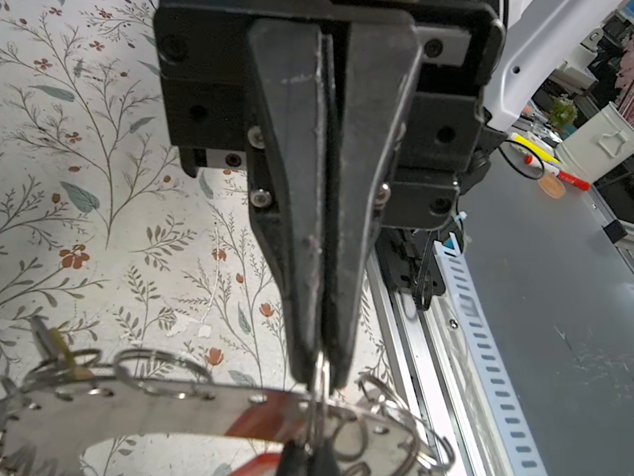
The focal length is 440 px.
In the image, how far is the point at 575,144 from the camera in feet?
2.636

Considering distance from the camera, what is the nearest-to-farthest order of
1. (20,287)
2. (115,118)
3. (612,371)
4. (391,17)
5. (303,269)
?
(303,269), (391,17), (20,287), (115,118), (612,371)

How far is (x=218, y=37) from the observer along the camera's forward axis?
12.0 cm

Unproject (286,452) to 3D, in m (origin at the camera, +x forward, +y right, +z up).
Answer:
(0.090, -0.006, -0.040)

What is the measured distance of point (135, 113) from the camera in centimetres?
40.0

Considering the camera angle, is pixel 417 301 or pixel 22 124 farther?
pixel 417 301

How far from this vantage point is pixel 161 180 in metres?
0.370

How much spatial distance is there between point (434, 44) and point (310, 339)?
0.096 metres

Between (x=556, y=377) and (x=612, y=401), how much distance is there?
78mm

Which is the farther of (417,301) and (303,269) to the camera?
(417,301)

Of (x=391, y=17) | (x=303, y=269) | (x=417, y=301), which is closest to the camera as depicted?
(x=303, y=269)

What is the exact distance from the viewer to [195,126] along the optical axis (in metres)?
0.149

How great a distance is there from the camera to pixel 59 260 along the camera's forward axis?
292 mm

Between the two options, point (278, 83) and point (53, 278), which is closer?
point (278, 83)

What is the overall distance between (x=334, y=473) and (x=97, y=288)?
0.259m

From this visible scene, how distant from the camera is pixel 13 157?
0.318 meters

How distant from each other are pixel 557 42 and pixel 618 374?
377 millimetres

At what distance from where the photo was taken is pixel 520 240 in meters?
0.594

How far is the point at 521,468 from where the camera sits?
0.381 m

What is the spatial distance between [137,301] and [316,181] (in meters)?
0.246

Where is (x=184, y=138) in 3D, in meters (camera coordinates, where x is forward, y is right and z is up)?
(0.153, -0.047, 0.033)

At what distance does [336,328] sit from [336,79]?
0.062 m

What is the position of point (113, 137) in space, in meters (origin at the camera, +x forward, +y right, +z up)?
(0.372, -0.178, 0.082)
